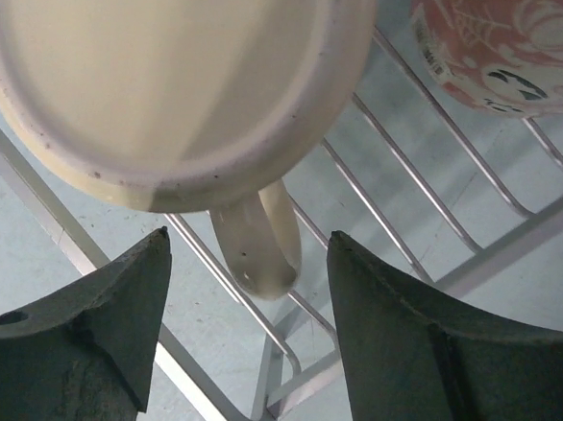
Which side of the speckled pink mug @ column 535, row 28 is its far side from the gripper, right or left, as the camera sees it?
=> right
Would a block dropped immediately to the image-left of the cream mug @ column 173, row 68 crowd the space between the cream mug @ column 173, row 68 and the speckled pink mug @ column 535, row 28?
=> no
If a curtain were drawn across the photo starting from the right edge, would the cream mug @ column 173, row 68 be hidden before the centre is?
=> no
